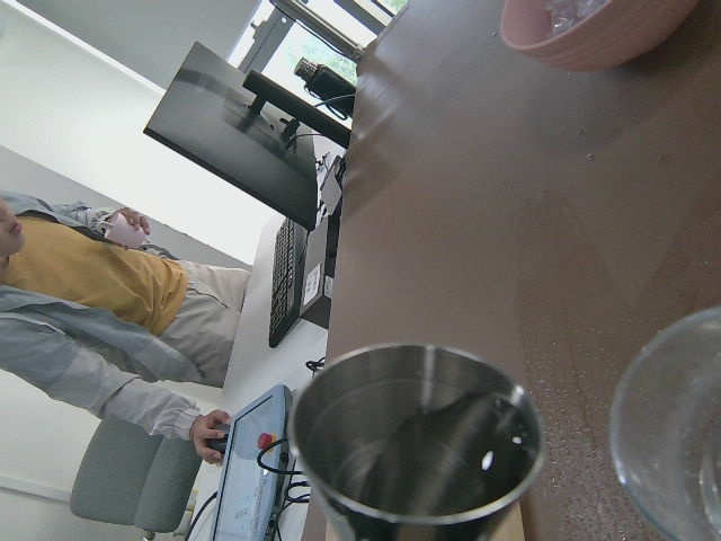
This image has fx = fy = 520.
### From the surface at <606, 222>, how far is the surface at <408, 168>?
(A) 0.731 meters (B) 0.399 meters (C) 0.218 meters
B

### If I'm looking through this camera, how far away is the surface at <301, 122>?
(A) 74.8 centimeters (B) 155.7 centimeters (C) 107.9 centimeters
C

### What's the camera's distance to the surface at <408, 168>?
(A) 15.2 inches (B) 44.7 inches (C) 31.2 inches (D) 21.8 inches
C

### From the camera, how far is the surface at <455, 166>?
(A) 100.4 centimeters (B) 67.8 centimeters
B

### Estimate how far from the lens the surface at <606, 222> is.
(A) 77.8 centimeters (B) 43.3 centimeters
B

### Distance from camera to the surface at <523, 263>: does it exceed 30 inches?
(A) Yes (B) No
B

